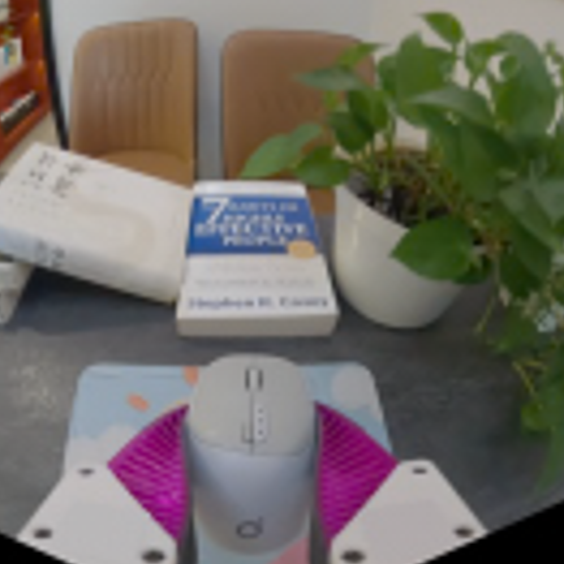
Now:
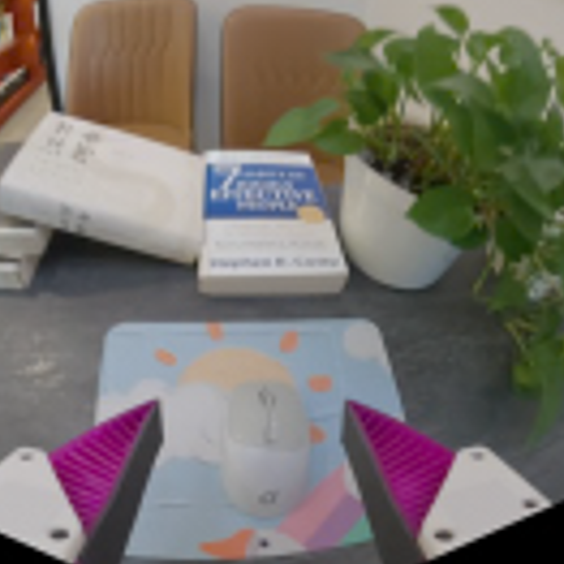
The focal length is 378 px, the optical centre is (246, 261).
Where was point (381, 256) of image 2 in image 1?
[376, 293]
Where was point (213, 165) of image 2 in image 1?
[201, 198]
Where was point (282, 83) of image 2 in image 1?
[283, 110]
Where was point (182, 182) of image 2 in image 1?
[166, 217]
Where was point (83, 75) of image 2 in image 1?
[87, 102]
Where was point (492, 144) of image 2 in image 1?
[490, 167]
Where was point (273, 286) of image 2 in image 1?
[256, 328]
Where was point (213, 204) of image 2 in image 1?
[197, 239]
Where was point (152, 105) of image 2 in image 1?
[156, 133]
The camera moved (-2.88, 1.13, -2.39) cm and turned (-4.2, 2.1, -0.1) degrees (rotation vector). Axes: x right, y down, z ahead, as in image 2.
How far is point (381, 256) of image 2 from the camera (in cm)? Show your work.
Match in image 1: (376, 293)
Lens distortion: too large to triangulate
Depth: about 34.8 cm
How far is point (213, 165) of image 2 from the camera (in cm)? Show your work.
Match in image 1: (201, 198)
Lens distortion: small
With the camera's turn undone = (201, 198) rotated by (4.2, -2.1, 0.1) degrees = (186, 169)
Parallax in x = 186 - 213 = -27 px
Pixels from centre = 186 - 246 = -60 px
Depth = (focal length * move right - pixels from centre * move ahead) / parallax = (378 * (-2.88) - (-60) * (-2.39)) / (-27) = (-1088.64 - 143.4) / (-27) = -1232.04 / (-27) = 45.6 cm
